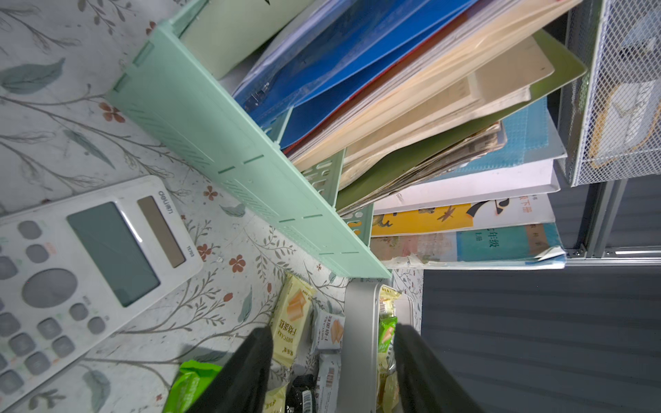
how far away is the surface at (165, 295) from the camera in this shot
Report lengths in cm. Approx. 16.3 cm.
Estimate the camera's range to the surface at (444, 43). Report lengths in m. Approx. 0.135 m.
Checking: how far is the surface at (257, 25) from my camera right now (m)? Approx. 0.178 m.
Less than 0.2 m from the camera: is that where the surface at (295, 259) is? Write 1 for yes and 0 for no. 0
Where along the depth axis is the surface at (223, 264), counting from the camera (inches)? Approx. 8.5 in.
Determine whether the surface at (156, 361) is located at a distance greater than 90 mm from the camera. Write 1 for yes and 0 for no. 1
